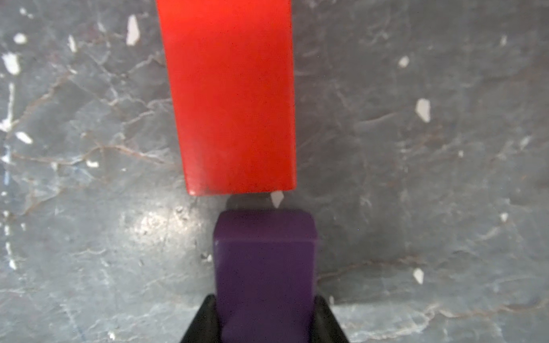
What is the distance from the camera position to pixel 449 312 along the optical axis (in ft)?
0.350

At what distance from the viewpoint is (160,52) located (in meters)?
0.073

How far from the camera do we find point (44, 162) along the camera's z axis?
84 mm

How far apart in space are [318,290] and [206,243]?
0.044 metres

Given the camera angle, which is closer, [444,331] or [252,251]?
[252,251]

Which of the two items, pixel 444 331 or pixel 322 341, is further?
pixel 444 331

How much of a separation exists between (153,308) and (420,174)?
106mm

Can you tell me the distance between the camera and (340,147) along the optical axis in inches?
3.28

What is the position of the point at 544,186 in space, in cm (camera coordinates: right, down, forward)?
(8.7, 0.4, 8.8)

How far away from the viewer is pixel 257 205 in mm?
90

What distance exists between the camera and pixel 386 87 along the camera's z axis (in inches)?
3.03

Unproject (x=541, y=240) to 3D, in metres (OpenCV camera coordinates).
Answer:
(0.092, 0.022, 0.095)

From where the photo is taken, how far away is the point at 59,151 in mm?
83

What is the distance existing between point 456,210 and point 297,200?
0.175 ft

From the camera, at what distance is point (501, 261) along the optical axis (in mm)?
99

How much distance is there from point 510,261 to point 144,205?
129mm

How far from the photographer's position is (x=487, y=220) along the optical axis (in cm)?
9.3

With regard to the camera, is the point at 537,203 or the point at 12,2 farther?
the point at 537,203

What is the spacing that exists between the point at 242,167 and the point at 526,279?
0.112 metres

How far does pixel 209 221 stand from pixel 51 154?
0.053 m

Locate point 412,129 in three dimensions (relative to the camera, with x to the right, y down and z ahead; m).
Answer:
(0.042, -0.012, 0.081)
